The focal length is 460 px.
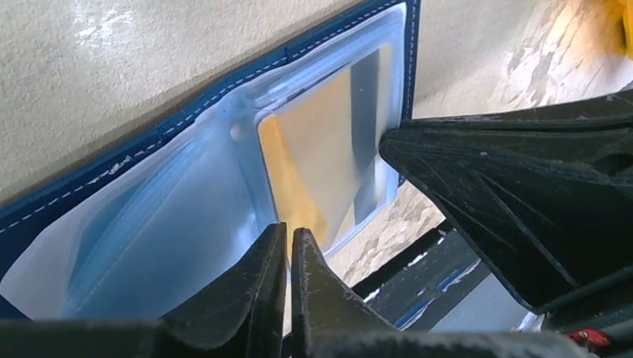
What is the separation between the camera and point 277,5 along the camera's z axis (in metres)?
0.126

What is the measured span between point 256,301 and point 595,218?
10.6 cm

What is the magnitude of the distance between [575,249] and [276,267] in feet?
0.311

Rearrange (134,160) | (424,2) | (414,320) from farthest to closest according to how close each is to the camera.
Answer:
1. (414,320)
2. (424,2)
3. (134,160)

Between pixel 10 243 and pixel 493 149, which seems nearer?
pixel 10 243

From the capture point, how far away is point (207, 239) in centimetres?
14.8

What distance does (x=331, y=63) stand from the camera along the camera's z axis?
0.487ft

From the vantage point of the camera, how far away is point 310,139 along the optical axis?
15.9 centimetres

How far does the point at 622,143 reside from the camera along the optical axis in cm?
12.0

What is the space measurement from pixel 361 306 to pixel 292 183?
0.082m

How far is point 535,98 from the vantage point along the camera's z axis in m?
0.307

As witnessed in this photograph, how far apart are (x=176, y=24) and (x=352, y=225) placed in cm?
12.3

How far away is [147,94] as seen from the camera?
0.372 ft

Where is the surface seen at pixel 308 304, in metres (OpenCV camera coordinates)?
(-0.002, 0.023, 0.085)

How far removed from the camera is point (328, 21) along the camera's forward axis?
141mm

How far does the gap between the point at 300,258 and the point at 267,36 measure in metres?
0.063

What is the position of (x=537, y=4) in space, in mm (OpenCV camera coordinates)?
(117, -92, 237)

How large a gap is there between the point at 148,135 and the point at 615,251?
0.136 meters

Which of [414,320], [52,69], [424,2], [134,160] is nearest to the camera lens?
[52,69]

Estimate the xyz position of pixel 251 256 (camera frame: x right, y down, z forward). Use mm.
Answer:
(-16, 19, 112)

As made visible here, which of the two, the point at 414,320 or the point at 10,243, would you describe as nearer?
the point at 10,243

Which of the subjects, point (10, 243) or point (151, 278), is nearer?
point (10, 243)

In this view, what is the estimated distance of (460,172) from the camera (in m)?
0.159
